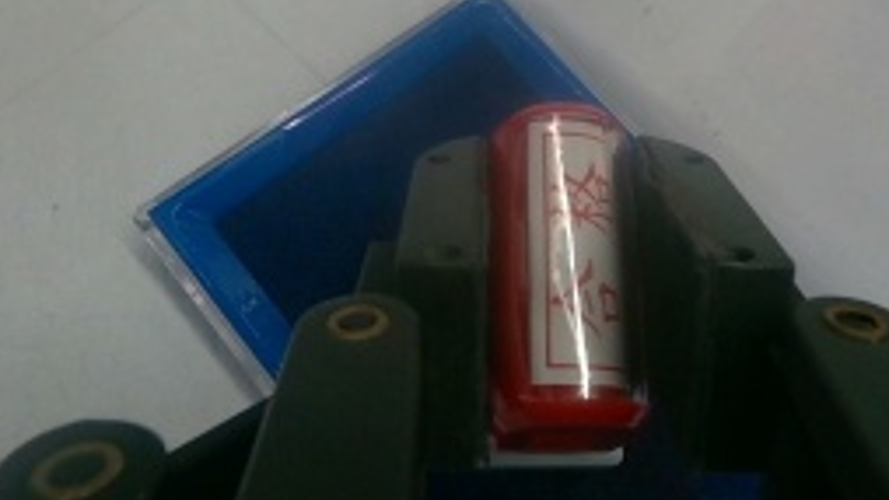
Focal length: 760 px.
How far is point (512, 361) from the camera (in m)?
0.088
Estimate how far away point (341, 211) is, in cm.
14.4
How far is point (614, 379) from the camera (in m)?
0.087
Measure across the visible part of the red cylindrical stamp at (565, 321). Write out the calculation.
Real size ≈ 4.5 cm
Edges: (560, 106), (569, 448)
Size in pixels = √((569 - 560)² + (448 - 106)²) = 342 px
